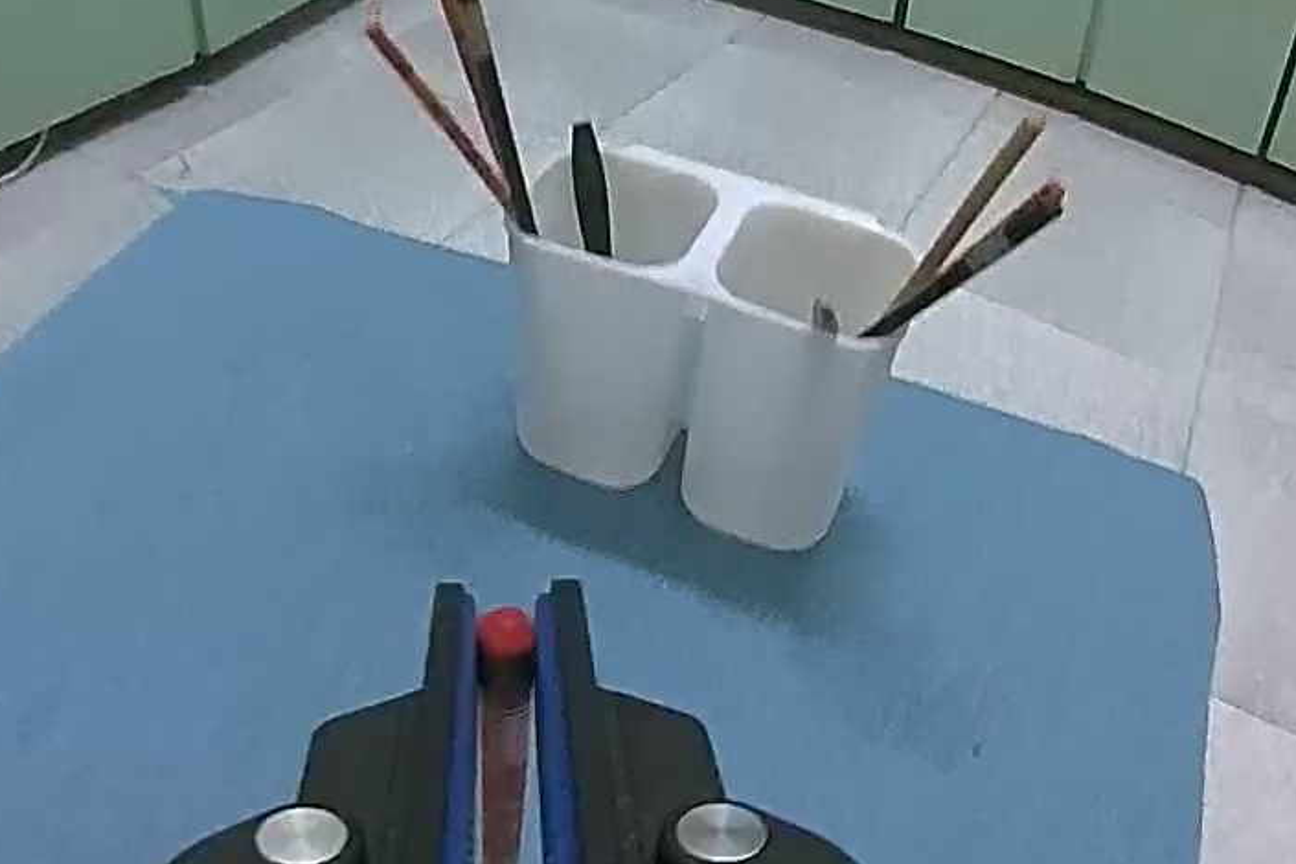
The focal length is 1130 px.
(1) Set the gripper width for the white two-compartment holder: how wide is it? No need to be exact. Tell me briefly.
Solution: Edge to edge, the white two-compartment holder spans 6 in.
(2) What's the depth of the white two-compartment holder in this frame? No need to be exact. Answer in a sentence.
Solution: The camera depth at the white two-compartment holder is 16 in.
